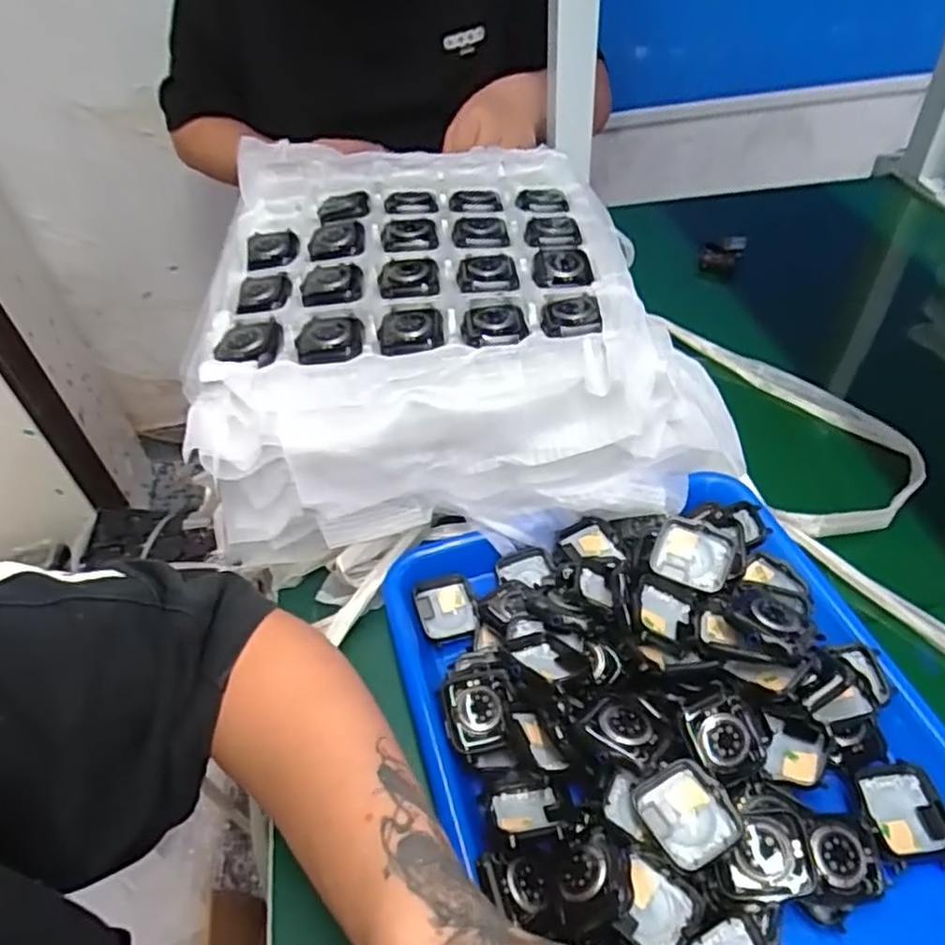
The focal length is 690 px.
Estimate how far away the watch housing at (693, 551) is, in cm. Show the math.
Endpoints: (654, 541), (732, 570)
Actual span ≈ 4.8 cm
Span in the image = sqrt((732 - 654)^2 + (570 - 541)^2) = 83 px
Distance = focal length * actual span / span in the image = 690 * 4.8 / 83 = 39.9 cm
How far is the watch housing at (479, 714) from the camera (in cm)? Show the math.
Endpoints: (474, 672), (473, 754)
Actual span ≈ 4.3 cm
Span in the image = sqrt((474 - 473)^2 + (754 - 672)^2) = 82 px
Distance = focal length * actual span / span in the image = 690 * 4.3 / 82 = 36.2 cm
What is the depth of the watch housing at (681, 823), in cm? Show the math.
Endpoints: (658, 772), (719, 856)
Actual span ≈ 4.7 cm
Span in the image = sqrt((719 - 658)^2 + (856 - 772)^2) = 104 px
Distance = focal length * actual span / span in the image = 690 * 4.7 / 104 = 31.2 cm
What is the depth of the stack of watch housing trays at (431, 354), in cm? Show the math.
Endpoints: (184, 442), (741, 442)
Actual span ≈ 41.9 cm
Span in the image = 741 - 184 = 557 px
Distance = focal length * actual span / span in the image = 690 * 41.9 / 557 = 51.9 cm
